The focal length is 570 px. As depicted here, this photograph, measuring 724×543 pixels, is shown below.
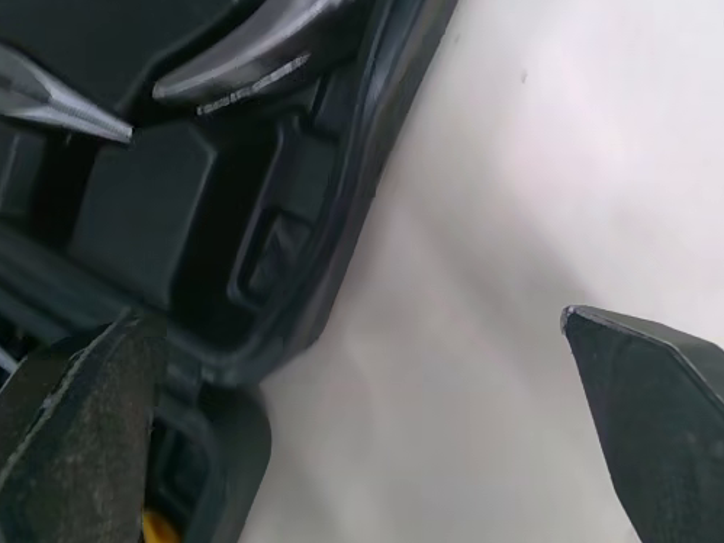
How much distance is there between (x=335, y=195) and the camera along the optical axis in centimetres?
10.7

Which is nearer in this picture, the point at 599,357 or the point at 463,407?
the point at 599,357

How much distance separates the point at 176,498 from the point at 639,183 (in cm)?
12.4

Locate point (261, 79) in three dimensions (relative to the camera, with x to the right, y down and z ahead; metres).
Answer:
(-0.021, -0.039, 0.113)

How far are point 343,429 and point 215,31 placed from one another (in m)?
0.09

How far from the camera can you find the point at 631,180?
0.12m

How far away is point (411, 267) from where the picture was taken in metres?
0.13

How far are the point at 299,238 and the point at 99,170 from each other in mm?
48

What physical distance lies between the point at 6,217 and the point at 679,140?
0.15 metres

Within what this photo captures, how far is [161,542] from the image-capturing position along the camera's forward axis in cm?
12.9

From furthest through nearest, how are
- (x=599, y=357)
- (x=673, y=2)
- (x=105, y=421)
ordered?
(x=673, y=2) > (x=599, y=357) > (x=105, y=421)

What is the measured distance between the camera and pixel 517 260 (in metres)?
0.12

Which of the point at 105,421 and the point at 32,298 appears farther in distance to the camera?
the point at 32,298

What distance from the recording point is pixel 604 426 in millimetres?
89

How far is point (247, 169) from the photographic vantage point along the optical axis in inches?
4.64

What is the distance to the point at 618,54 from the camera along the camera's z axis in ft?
0.38

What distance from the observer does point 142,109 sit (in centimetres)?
11.9

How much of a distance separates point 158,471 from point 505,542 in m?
0.08

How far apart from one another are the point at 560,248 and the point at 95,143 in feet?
0.35

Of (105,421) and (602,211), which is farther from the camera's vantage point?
(602,211)

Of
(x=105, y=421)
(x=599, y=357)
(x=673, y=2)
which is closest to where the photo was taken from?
(x=105, y=421)

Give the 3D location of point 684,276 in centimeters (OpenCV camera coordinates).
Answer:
(6.3, 0.1, 11.5)

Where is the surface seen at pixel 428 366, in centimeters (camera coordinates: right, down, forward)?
(1.5, 2.2, 13.1)
